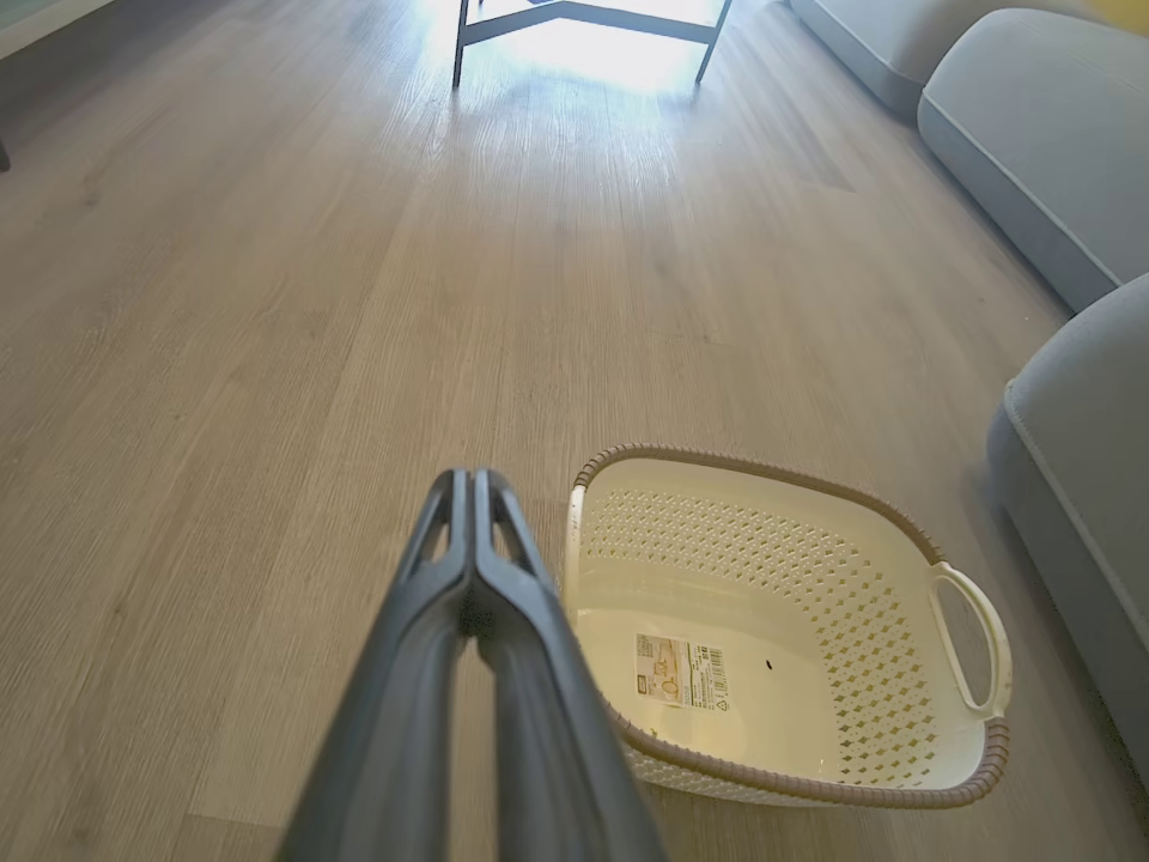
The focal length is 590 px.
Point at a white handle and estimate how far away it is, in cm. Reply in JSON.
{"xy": [996, 704], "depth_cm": 35.9}
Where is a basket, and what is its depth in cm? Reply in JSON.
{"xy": [751, 584], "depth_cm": 54.6}
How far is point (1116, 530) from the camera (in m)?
0.49
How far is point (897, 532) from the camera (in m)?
0.46
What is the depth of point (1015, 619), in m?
0.59
